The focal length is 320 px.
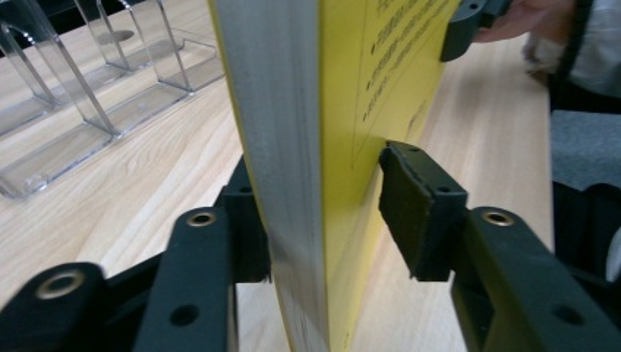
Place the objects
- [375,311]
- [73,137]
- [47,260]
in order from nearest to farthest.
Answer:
[375,311], [47,260], [73,137]

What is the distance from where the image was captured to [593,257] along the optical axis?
25.1 cm

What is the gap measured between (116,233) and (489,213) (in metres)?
0.206

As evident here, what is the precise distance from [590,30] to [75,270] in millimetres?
360

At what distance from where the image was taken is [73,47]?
40.7 cm

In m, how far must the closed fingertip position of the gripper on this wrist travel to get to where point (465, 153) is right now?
0.162

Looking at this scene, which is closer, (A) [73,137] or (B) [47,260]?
(B) [47,260]

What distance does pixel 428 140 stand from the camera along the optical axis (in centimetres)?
24.6

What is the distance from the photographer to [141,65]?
35.8 cm

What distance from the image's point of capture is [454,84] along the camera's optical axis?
0.303 metres

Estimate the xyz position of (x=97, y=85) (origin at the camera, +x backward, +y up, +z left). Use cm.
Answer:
(-32.9, 9.4, 22.3)

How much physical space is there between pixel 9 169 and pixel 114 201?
0.331 feet

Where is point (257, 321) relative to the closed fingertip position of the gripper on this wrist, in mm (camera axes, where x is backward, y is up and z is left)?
(-45, -70, 36)

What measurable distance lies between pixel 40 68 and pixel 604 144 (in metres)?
1.487

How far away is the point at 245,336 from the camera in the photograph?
152 millimetres

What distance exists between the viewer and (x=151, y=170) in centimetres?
23.5

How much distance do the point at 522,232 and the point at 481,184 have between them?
16.2cm

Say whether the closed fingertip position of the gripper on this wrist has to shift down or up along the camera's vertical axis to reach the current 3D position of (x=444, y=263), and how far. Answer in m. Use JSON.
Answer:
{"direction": "down", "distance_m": 0.020}

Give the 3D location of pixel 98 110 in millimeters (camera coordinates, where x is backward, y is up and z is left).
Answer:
(-245, 51, 165)

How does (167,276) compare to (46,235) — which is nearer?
(167,276)

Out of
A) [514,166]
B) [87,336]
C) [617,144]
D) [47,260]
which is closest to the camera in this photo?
[87,336]

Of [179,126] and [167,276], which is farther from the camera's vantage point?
[179,126]

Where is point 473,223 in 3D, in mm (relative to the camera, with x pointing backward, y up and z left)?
(-70, -10, -36)

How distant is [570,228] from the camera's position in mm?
281

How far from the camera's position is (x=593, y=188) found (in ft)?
1.080

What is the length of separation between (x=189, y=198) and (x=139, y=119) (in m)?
0.119

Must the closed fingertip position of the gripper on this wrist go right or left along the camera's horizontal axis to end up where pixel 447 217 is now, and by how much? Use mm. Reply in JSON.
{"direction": "right", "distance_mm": 22}
